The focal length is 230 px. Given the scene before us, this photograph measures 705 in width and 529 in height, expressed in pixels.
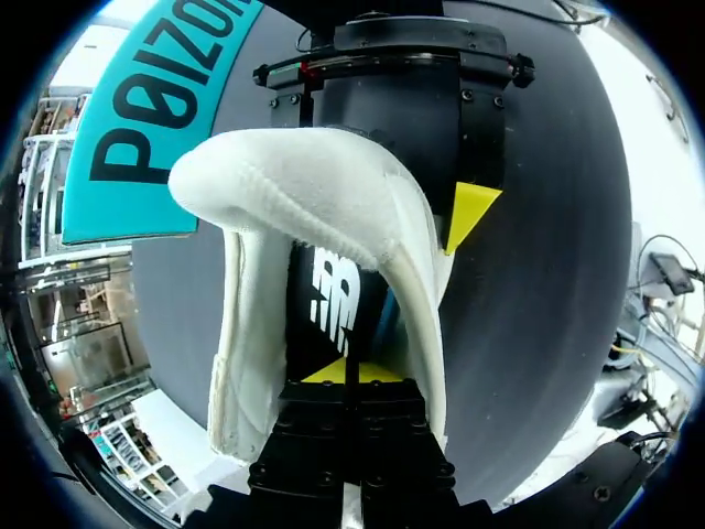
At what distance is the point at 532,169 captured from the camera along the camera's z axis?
100 mm

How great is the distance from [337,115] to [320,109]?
17 millimetres

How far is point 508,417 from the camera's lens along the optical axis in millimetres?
121

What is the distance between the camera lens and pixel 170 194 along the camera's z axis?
0.166 meters

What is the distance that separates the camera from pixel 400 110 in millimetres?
124

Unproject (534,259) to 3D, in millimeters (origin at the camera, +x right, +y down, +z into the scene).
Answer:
(108, -7, 108)

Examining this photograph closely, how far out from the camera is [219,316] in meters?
0.207

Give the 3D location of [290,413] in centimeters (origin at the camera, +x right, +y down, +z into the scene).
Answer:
(-2.2, 5.0, 6.8)

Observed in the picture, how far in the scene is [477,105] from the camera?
68mm

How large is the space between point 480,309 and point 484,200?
0.071 meters

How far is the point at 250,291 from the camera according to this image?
84 mm

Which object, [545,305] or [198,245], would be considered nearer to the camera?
[545,305]

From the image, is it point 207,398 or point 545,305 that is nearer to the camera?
point 545,305

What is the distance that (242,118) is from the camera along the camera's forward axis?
169 millimetres

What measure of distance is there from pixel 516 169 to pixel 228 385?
0.609ft

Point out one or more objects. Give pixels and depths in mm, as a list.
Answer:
- dark insole (334, 295): 112 mm

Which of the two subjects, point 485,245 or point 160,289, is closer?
point 485,245

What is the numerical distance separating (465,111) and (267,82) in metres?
0.107
